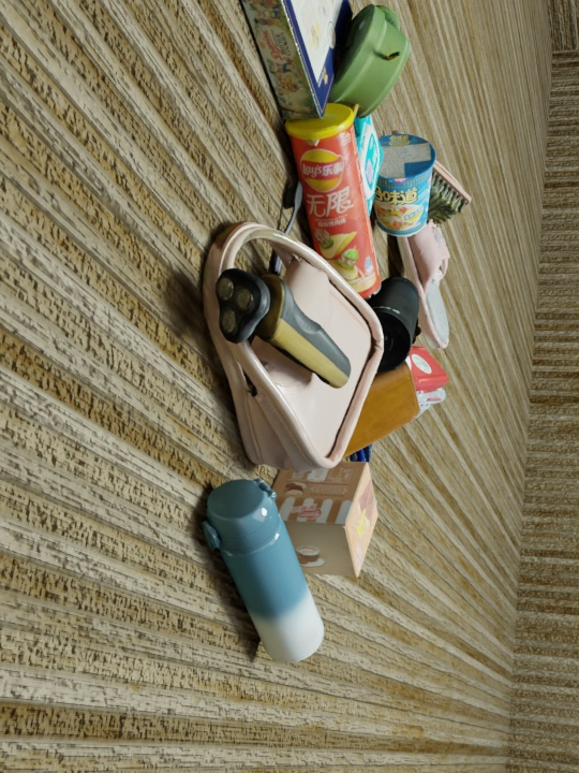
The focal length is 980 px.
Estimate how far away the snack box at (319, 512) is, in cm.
101.6
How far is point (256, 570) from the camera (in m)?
0.88
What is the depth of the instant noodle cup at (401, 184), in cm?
132.1
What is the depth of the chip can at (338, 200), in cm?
107.9
